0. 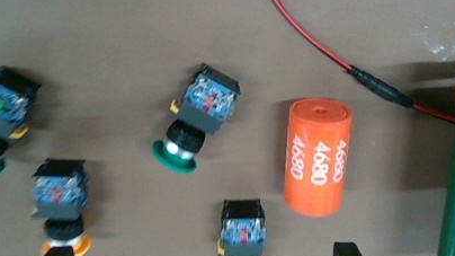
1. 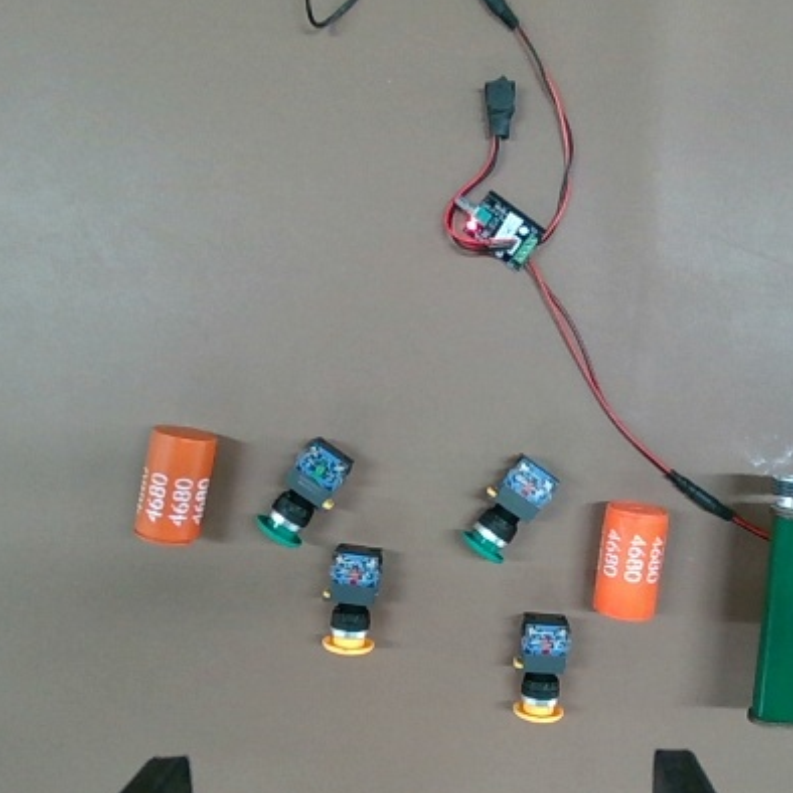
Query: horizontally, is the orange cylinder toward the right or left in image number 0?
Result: Right
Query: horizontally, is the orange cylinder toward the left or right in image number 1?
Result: Left
